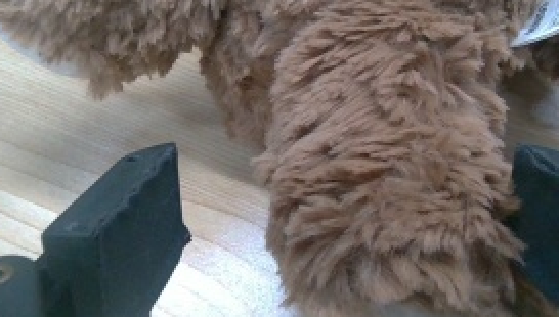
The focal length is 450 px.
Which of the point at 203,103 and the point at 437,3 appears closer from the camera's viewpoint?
the point at 437,3

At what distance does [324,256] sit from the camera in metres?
0.091

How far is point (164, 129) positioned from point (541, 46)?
6.38 inches

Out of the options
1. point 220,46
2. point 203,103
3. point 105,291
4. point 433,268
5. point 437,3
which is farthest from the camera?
point 203,103

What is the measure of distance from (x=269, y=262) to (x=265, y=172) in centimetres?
7.1

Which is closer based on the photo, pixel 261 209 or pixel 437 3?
pixel 437 3

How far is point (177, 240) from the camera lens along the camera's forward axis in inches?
3.51

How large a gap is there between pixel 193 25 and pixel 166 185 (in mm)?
85

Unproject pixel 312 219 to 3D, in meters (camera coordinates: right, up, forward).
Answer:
(0.007, -0.012, 0.090)

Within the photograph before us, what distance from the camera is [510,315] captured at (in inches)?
3.47

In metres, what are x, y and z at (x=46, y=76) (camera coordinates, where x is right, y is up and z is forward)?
(-0.127, 0.045, 0.247)

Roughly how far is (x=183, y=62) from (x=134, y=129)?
0.049 meters

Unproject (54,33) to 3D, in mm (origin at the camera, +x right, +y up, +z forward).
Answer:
(-67, 38, 135)

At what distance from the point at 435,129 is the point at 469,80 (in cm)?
2.3

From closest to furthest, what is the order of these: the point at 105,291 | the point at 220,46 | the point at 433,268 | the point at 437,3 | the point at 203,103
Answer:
the point at 105,291, the point at 433,268, the point at 437,3, the point at 220,46, the point at 203,103

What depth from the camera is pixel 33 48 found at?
0.454 ft

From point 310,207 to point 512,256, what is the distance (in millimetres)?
40

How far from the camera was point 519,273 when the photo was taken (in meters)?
0.084

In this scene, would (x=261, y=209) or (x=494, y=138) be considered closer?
(x=494, y=138)

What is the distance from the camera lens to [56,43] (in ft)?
0.451

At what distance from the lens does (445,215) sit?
87 mm

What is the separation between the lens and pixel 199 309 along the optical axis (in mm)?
160

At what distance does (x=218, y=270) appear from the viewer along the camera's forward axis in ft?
0.551
